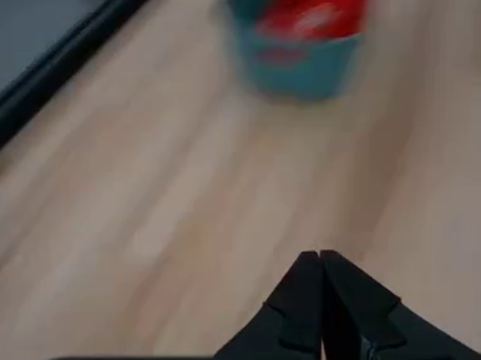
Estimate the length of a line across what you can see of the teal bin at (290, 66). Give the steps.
Actual size ≈ 10.0 cm
Opposite edges: (228, 8), (341, 83)
Size in pixels = √((341 - 228)² + (83 - 8)²) = 136 px
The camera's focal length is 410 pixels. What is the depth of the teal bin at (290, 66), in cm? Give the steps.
Distance from the camera = focal length × actual size / size in pixels = 410 × 10.0 / 136 = 30.1 cm
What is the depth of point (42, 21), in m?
1.67
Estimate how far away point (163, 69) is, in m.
0.34
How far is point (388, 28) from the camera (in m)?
0.35
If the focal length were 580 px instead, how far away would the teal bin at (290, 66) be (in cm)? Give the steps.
Distance from the camera = focal length × actual size / size in pixels = 580 × 10.0 / 136 = 42.6 cm
